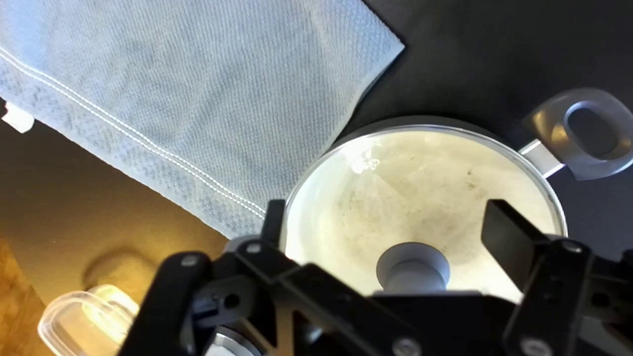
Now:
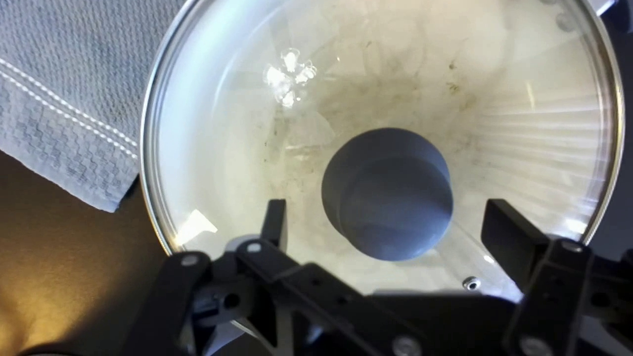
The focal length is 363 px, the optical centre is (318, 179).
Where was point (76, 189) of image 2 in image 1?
[230, 235]
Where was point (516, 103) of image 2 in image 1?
[516, 199]
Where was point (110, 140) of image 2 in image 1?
[250, 209]
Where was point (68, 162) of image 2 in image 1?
[226, 220]
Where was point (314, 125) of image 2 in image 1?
[376, 204]
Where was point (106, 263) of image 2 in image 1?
hidden
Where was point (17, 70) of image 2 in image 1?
[200, 170]
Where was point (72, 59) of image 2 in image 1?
[231, 166]
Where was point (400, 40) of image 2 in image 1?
[434, 158]
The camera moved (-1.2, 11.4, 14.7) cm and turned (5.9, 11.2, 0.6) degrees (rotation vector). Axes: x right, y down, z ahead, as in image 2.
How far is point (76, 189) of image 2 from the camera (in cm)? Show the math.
Same point in image 1: (230, 235)
Lens distortion: small
With the camera's turn undone = (230, 235) rotated by (-5.9, -11.2, -0.6) degrees = (148, 281)
Shift in y = 281 - 189 = 92 px
Pixels from centre = 281 - 179 = 102 px
Depth = (focal length * move down - pixels from centre * move ahead) / shift = (363 * 11.4 - 102 * 14.7) / 92 = (4138.2 - 1499.4) / 92 = 2638.8 / 92 = 28.7 cm
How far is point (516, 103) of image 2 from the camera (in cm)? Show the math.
Same point in image 1: (516, 199)
Lens distortion: small
With the camera's turn undone = (516, 199) rotated by (-5.9, -11.2, -0.6) degrees = (434, 232)
Shift in y = 232 - 103 = 129 px
Pixels from centre = 232 - 179 = 53 px
Depth = (focal length * move down - pixels from centre * move ahead) / shift = (363 * 11.4 - 53 * 14.7) / 129 = (4138.2 - 779.1) / 129 = 3359.1 / 129 = 26.0 cm
